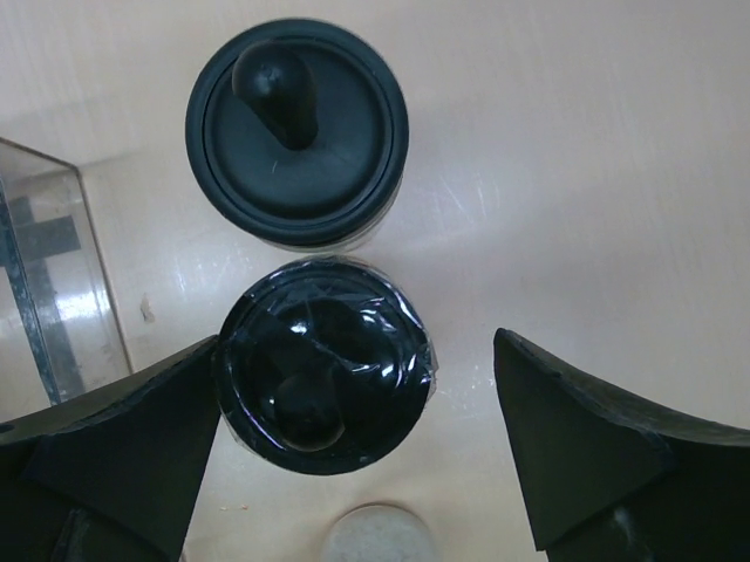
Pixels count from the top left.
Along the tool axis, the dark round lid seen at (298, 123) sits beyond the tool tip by 1.4 centimeters.
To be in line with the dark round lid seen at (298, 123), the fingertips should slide 1.3 centimeters to the left.
